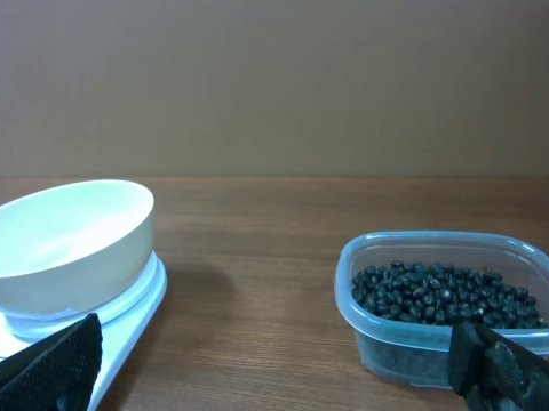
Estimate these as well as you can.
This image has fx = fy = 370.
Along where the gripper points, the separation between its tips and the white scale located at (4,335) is 16.7cm.
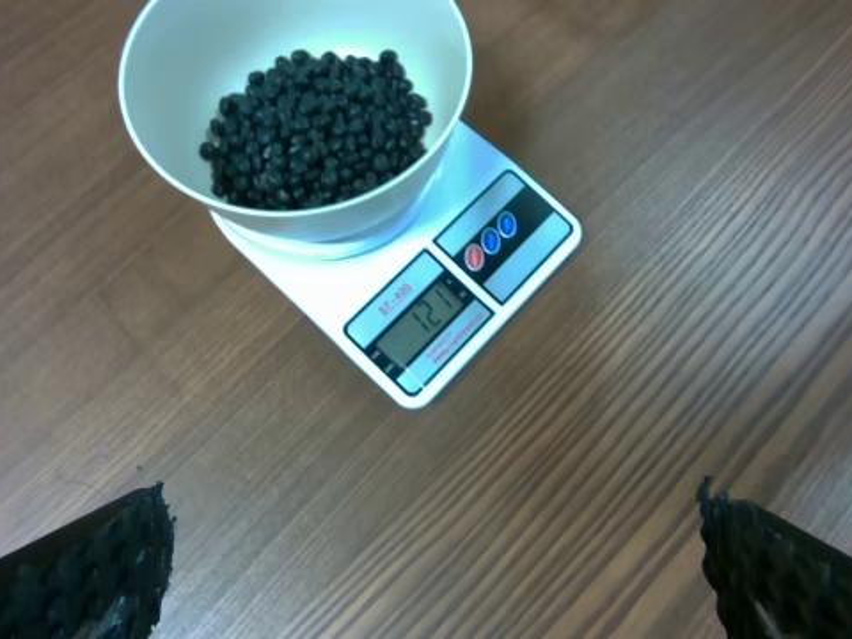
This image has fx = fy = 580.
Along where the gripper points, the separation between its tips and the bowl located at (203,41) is 27.5cm.
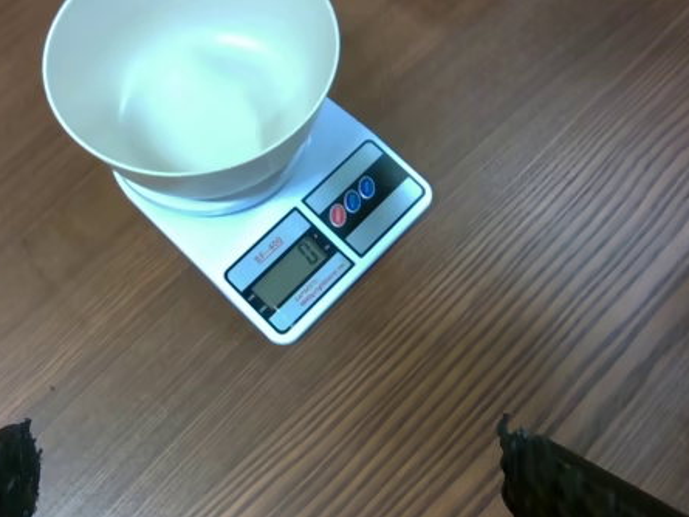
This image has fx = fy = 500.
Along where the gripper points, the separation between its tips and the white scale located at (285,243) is 23.4cm.
